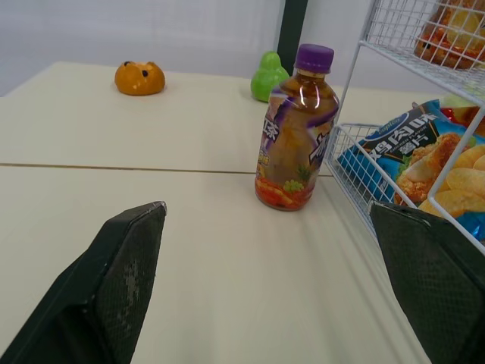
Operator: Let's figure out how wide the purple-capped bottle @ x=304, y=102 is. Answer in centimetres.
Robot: Around 5.9 centimetres, I'd say.
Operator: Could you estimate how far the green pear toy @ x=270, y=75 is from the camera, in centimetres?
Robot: I'd say 53.6 centimetres.
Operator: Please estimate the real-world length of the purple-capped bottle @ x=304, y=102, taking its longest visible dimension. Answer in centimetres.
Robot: Maybe 15.2 centimetres.
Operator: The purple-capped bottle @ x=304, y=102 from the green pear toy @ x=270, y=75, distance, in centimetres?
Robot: 31.6 centimetres
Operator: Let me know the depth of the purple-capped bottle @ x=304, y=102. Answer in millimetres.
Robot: Roughly 245 millimetres.
